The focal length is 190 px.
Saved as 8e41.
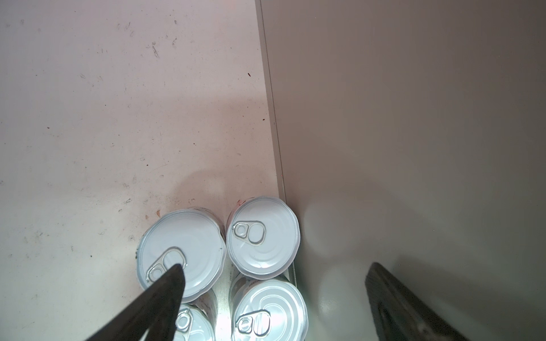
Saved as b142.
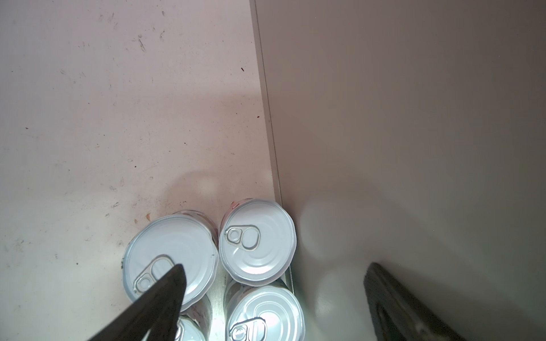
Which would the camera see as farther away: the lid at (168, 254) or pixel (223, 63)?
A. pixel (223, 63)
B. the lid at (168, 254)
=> A
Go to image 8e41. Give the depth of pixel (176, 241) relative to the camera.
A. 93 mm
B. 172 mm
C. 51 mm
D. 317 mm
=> B
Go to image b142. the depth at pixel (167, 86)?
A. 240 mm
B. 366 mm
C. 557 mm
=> A
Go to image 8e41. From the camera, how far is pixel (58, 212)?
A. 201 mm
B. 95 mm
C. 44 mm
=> A
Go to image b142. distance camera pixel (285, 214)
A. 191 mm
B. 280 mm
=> A
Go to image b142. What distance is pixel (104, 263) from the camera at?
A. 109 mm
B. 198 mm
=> B
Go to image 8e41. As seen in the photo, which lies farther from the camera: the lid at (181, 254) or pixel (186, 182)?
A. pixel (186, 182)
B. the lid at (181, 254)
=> A
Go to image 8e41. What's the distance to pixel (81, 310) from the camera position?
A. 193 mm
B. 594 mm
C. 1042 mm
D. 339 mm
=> A
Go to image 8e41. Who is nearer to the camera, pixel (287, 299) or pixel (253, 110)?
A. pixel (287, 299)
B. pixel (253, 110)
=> A
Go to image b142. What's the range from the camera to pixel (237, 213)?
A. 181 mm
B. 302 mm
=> A
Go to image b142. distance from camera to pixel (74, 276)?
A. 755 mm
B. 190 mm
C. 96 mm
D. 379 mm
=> B
